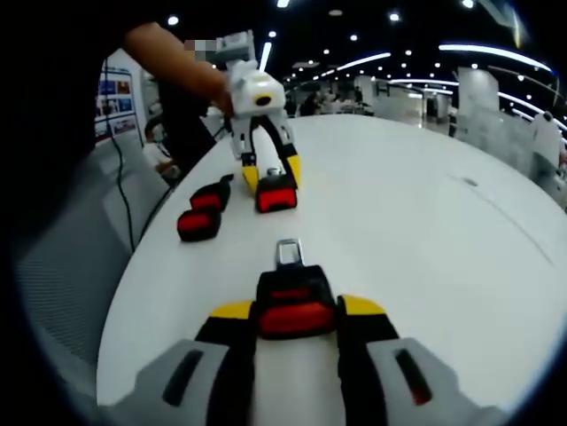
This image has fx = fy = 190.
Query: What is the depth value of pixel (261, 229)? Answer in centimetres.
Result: Around 21.1 centimeters.
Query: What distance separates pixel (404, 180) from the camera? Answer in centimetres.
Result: Around 27.2 centimeters.
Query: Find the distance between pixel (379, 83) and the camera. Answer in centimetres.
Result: Around 411.9 centimeters.
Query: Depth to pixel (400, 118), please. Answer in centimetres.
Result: Around 140.3 centimeters.
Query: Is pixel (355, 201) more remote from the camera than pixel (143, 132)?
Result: Nope.
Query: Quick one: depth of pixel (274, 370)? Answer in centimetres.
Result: Around 8.7 centimeters.
